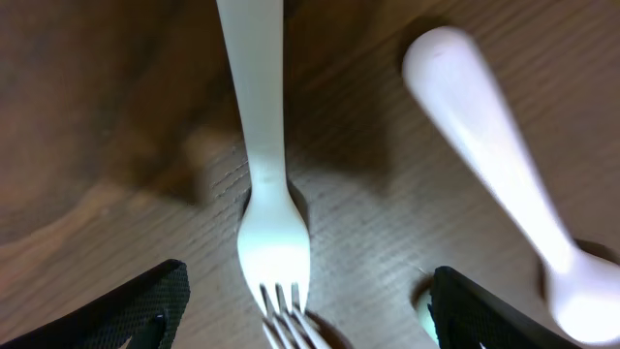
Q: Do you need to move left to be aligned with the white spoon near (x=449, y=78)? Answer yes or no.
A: No.
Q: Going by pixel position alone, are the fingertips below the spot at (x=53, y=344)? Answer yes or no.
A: No.
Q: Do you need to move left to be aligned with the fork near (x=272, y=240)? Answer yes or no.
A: Yes.
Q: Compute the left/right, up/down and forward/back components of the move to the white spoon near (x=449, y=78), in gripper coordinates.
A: Right by 46mm, then up by 57mm, then forward by 33mm.
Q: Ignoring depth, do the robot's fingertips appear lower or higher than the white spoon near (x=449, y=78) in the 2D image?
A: Lower.
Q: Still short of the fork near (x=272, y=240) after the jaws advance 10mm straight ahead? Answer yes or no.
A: Yes.
